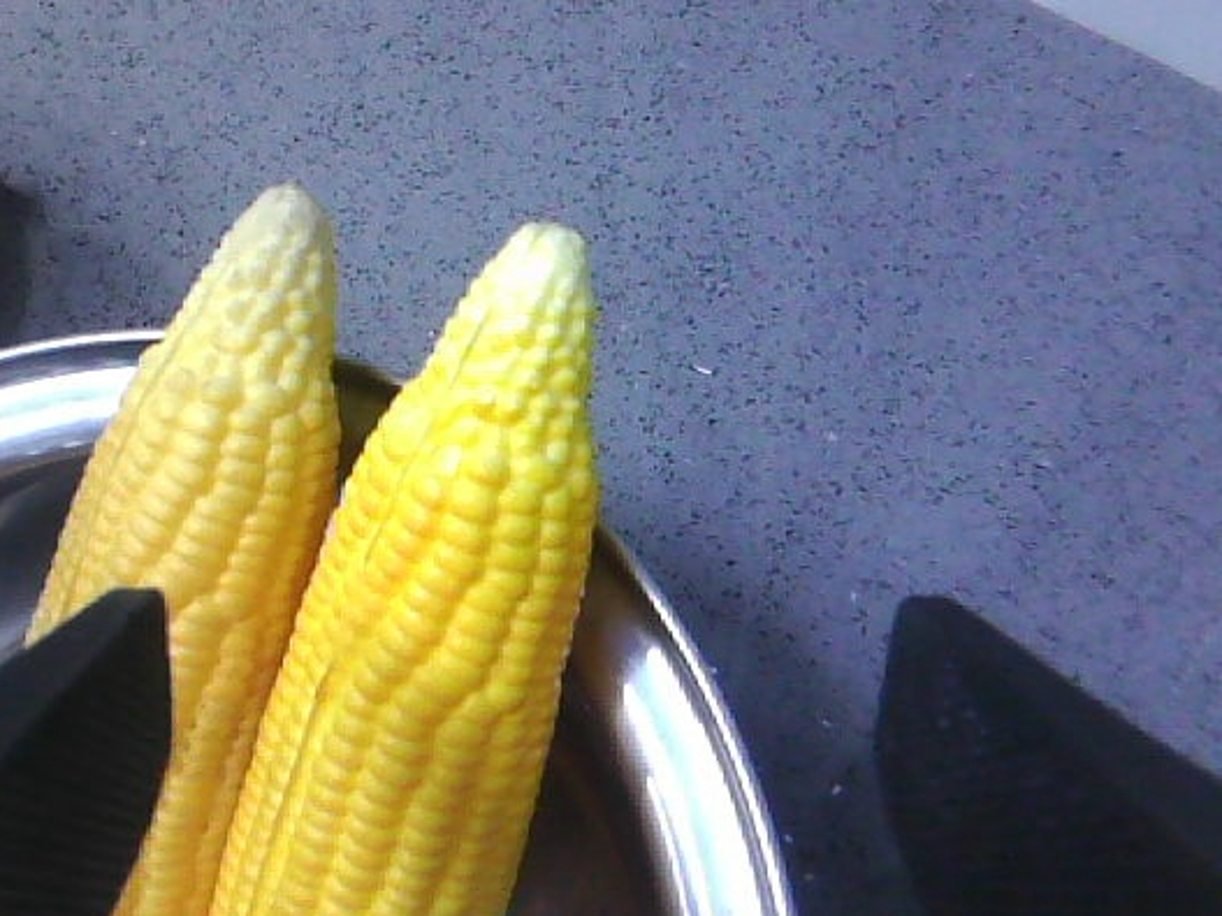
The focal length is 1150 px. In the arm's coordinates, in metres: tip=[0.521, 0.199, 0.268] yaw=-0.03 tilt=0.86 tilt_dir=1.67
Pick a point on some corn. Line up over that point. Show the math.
Corn: pixel (404, 738)
Going straight down, the gripper lands at: (601, 812)
Gap right in the image: about -0.028 m
Gap up in the image: about 0.006 m
Image right, in the arm's axes = (cos(yaw), sin(yaw)) = (cos(-0.03), sin(-0.03)) = (1.000, -0.030)
Image up, in the arm's axes = (-sin(yaw), cos(yaw)) = (0.030, 1.000)
Move = gap right * image right + gap up * image up = -0.028 * (1.000, -0.030) + 0.006 * (0.030, 1.000) = (-0.028, 0.007) m
New position = tip + move = (0.521, 0.199) + (-0.028, 0.007) = (0.493, 0.206) m
Length of the move = sqrt((-0.028)^2 + 0.007^2) = 0.029 m
Lined up before the move (within 0.02 m)? 0.029 >= 0.02, so no
